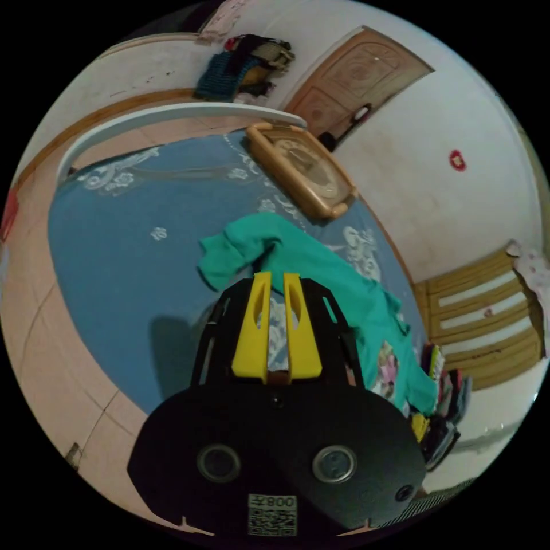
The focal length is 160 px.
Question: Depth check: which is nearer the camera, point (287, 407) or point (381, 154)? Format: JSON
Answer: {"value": "point (287, 407)"}

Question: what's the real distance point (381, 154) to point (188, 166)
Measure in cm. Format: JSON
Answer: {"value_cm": 249.6}

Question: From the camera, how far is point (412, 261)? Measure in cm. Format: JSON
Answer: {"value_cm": 236.6}

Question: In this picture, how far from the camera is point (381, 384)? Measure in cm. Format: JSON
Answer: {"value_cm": 51.6}

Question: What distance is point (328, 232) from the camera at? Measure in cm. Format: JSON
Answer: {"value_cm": 59.0}

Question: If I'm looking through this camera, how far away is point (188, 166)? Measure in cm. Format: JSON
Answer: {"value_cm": 34.1}

